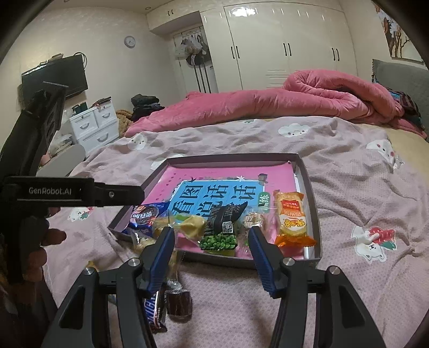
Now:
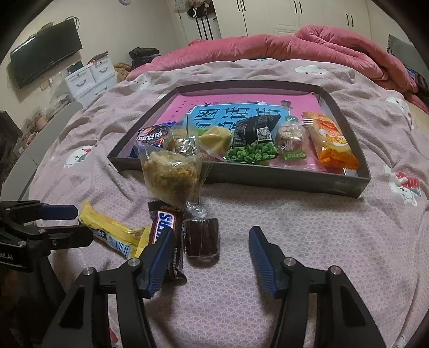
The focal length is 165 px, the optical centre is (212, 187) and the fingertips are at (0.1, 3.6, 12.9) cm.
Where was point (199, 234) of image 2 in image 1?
[175, 302]
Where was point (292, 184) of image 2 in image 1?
[249, 266]
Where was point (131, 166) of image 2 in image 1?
[127, 240]
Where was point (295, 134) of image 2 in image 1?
[256, 223]
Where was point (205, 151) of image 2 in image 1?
[184, 235]
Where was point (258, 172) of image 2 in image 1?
[220, 259]
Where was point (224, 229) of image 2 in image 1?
[195, 297]
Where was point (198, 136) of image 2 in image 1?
[178, 223]
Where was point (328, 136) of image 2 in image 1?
[287, 221]
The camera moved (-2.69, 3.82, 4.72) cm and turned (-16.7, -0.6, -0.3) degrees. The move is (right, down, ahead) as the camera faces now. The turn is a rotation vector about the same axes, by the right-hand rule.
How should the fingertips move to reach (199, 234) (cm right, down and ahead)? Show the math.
Same point in image 1: (175, 302)
Lens distortion: too large to triangulate
Depth ≈ 11.1 cm
Right of the camera ≈ -1.0 cm
Down from the camera ≈ 3.3 cm
Offset = (right, down, depth) − fingertips = (-1.0, 3.3, 11.1) − (0.1, 3.6, 12.9) = (-1.1, -0.3, -1.8) cm
Would the fingertips close on that exact spot? yes
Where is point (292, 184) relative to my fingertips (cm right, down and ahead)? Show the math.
Same point in image 1: (249, 266)
Lens distortion: large, but it has little effect on this depth
Without the rotation = (249, 266) rotated by (16.7, 0.6, 0.3) degrees = (247, 213)
Disparity in x = 247 − 292 = -45 px
Pixels from centre = 247 − 212 = 35 px
Depth = (focal length × move right − pixels from centre × move ahead) ÷ disparity = (165 × (-2.69) − 35 × 4.72) ÷ (-45) = (-443.85 − 165.2) ÷ (-45) = -609.05 ÷ (-45) = 13.5 cm
Right of the camera ≈ 7.1 cm
Down from the camera ≈ -0.2 cm
Offset = (right, down, depth) − fingertips = (7.1, -0.2, 13.5) − (0.1, 3.6, 12.9) = (7.0, -3.8, 0.6) cm
Would the fingertips close on that exact spot? no
